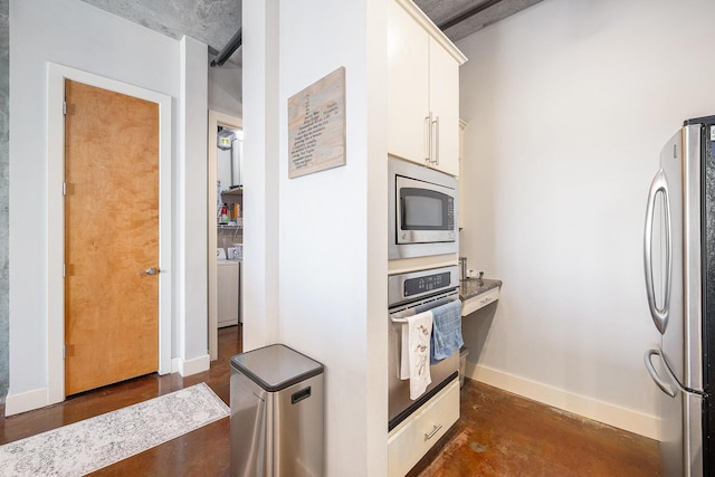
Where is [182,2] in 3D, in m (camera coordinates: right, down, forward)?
(-1.36, -1.84, 2.31)

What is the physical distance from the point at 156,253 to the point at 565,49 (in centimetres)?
378

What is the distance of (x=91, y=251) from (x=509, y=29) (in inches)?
154

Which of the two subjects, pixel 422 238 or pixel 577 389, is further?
pixel 577 389

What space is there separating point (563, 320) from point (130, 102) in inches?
157

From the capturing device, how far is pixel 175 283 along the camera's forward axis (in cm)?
282

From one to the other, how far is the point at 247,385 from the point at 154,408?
1.44 metres

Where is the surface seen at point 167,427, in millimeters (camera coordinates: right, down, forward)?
(-1285, 1274, 2000)

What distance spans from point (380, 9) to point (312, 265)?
4.02 ft

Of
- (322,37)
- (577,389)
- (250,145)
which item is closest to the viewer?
(322,37)

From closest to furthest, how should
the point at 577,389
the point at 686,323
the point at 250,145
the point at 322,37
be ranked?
1. the point at 686,323
2. the point at 322,37
3. the point at 250,145
4. the point at 577,389

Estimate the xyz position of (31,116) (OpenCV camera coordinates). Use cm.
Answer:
(-238, -89, 216)

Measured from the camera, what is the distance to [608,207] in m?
2.07

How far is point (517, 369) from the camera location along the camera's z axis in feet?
8.05

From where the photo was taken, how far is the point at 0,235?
2.15 metres

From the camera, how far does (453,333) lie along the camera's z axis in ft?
5.65

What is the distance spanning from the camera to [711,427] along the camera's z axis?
1113mm

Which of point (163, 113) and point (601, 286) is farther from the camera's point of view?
point (163, 113)

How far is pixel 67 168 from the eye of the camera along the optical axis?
2295 mm

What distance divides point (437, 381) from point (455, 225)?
954mm

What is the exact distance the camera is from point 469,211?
272cm

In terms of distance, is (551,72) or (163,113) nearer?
(551,72)

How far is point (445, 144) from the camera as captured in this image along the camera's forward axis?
71.0 inches
